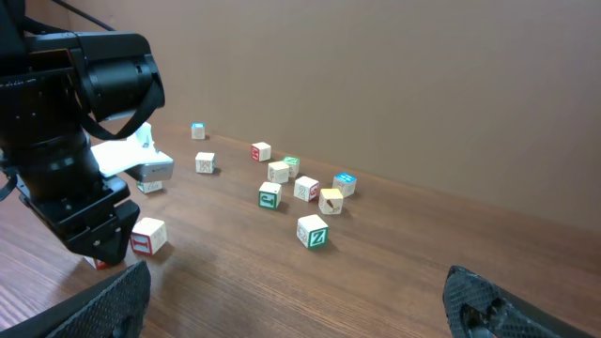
I need to know if the spot at (500, 231) is closer than 1 meter to the camera. -> Yes.
the spot at (417, 106) further from lens than the spot at (382, 315) -> Yes.
depth from camera for the spot at (436, 28)
Tell me briefly. -> Roughly 0.504 meters.
